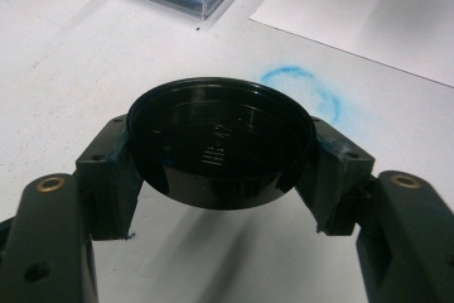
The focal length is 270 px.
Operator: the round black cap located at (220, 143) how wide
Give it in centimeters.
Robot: 5.8
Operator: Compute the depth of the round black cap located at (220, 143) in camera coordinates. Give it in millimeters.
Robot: 99
